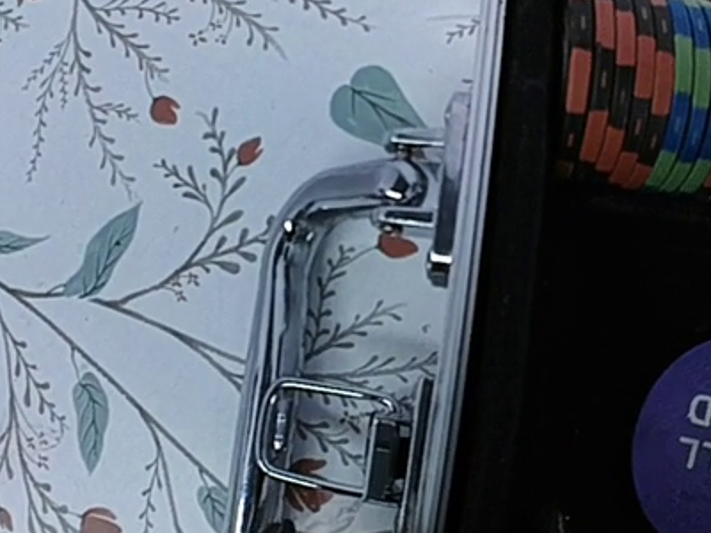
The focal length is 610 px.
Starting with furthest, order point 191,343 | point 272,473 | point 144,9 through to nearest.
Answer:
point 144,9 > point 191,343 > point 272,473

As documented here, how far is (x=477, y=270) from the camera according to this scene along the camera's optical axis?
3.62 inches

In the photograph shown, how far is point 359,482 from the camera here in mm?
118

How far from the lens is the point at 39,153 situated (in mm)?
150

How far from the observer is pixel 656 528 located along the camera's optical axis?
101 mm

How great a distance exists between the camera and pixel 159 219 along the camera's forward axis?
14.0 centimetres

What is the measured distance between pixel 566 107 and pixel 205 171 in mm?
86

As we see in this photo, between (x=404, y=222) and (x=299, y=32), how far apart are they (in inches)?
2.78

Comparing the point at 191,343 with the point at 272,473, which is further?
the point at 191,343

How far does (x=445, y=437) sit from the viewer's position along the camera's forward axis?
0.284ft

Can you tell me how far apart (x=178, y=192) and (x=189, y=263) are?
0.018 m

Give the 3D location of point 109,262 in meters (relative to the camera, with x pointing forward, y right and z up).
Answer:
(0.140, -0.060, 0.001)

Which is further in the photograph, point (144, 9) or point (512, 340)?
point (144, 9)

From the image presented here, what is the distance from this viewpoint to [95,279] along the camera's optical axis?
0.139 metres

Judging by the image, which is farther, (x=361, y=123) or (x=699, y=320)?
(x=361, y=123)

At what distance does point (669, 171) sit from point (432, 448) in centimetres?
6.1

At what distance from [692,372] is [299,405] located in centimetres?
8.0

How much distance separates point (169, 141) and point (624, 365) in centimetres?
11.7

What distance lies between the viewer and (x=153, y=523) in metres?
0.125

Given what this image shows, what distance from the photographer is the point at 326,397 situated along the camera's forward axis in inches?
4.89

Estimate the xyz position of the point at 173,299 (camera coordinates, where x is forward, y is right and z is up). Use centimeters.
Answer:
(13.5, -4.2, -0.8)

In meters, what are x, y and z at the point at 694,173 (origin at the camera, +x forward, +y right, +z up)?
(0.093, 0.059, 0.016)

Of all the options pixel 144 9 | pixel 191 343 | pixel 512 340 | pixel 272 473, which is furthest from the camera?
pixel 144 9
